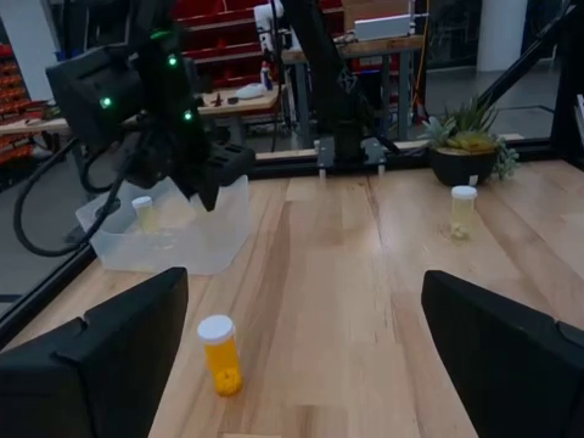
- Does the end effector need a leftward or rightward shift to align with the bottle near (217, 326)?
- To grasp the bottle near (217, 326), the jaws have to slide left.
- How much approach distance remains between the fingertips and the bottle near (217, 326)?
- In the pointing direction, the distance still to close between the jaws and the bottle near (217, 326) is 147 mm.
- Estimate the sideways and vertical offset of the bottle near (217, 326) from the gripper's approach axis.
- To center the bottle near (217, 326) on the tool axis, the gripper moves 55 mm to the left and 114 mm down.
